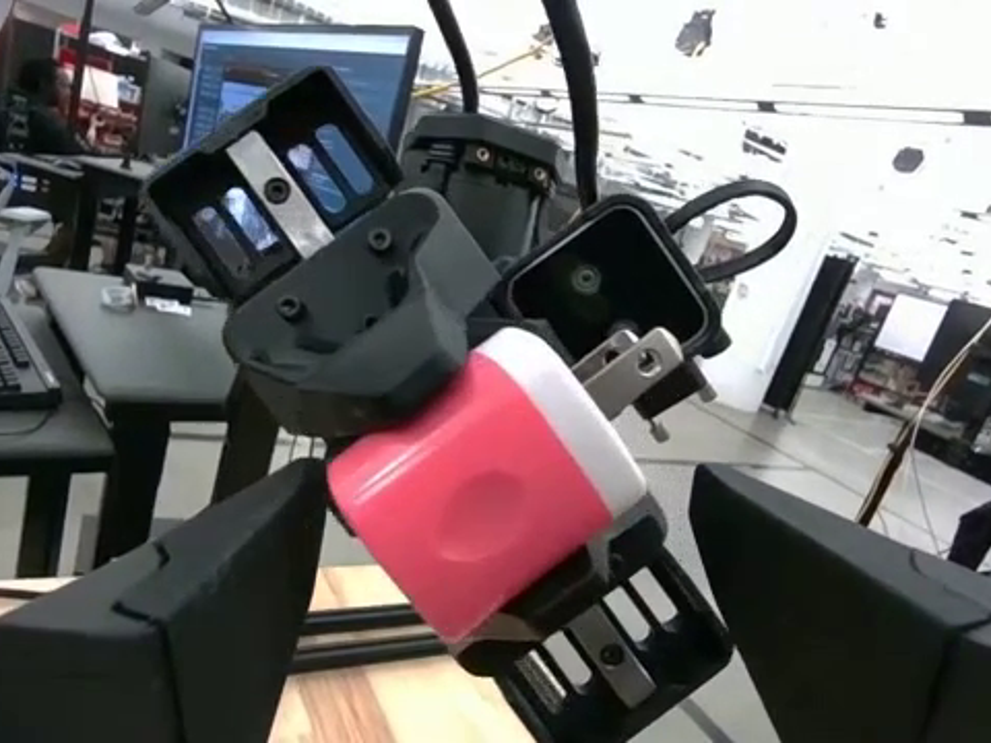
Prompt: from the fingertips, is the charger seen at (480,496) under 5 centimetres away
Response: Yes

